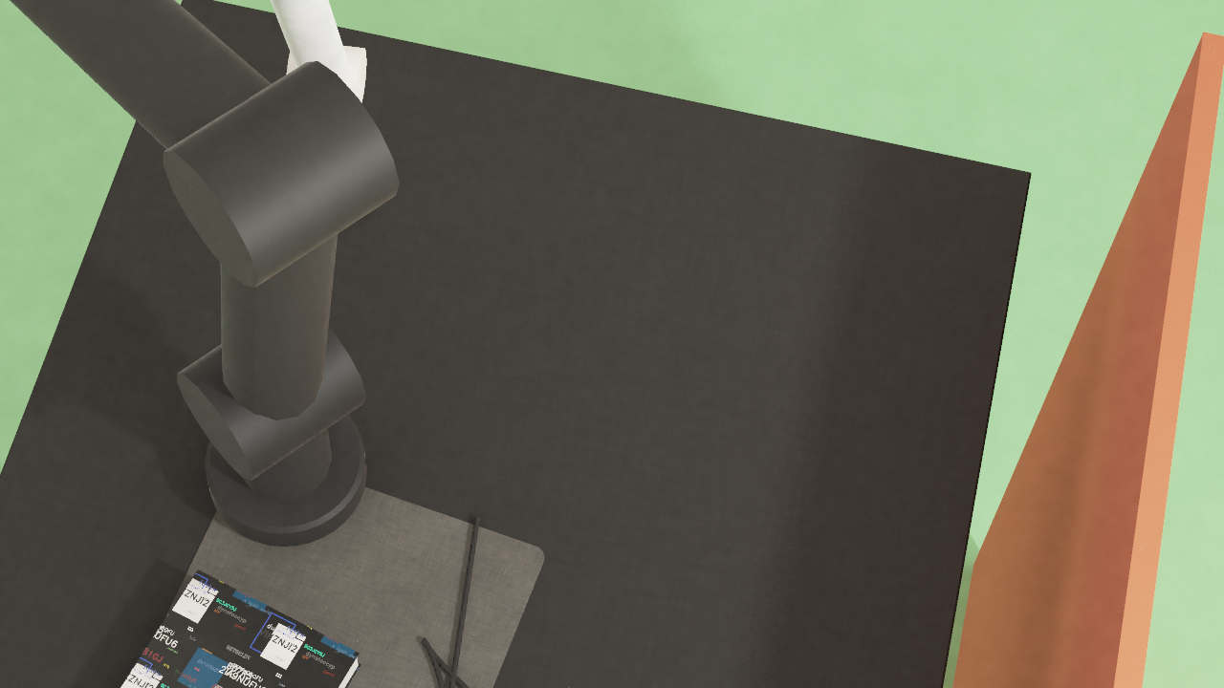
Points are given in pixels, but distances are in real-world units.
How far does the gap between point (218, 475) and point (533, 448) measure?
267mm

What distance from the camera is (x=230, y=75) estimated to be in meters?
1.561

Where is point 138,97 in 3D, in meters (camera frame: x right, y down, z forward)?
(-0.309, -0.161, 1.595)

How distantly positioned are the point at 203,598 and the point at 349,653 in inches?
5.07

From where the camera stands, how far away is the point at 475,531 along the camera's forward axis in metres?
2.043

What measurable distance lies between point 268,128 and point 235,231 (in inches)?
2.65

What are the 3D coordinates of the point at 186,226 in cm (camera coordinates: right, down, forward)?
(-37.8, -10.4, 217.7)

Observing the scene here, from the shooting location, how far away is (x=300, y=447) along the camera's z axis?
1943 millimetres

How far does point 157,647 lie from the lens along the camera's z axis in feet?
6.433

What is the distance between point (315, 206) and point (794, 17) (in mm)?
1982

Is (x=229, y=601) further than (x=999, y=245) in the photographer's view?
No

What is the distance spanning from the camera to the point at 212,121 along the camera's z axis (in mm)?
1526

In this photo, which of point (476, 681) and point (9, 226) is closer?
point (476, 681)

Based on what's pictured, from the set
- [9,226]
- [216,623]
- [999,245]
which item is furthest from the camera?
[9,226]

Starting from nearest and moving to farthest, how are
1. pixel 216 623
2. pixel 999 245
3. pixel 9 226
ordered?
pixel 216 623, pixel 999 245, pixel 9 226

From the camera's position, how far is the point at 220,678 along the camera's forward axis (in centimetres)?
195.0

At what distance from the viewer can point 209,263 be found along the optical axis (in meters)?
2.160

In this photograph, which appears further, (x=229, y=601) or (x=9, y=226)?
(x=9, y=226)

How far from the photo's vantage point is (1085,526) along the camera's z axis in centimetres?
208.2

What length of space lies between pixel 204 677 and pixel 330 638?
4.10 inches

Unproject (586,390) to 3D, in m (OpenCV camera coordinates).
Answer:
(-0.022, 0.040, 2.115)

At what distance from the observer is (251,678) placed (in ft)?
6.402

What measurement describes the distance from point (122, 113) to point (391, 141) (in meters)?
1.160
